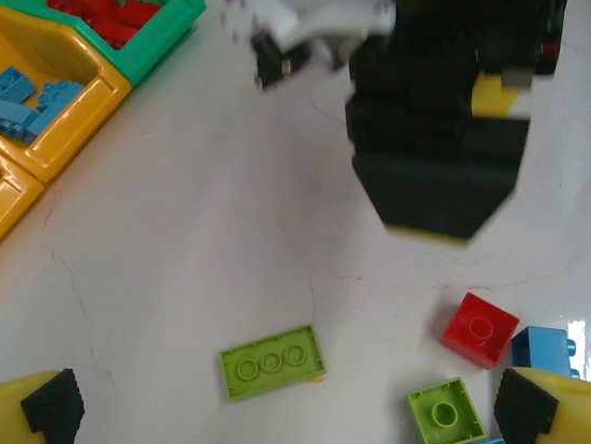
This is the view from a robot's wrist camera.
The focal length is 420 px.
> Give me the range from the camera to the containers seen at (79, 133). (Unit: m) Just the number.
0.364
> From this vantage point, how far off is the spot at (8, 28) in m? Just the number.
0.407
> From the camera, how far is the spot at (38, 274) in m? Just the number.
0.336
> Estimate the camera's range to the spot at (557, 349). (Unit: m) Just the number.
0.228
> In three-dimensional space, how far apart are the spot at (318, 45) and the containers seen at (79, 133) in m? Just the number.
0.267
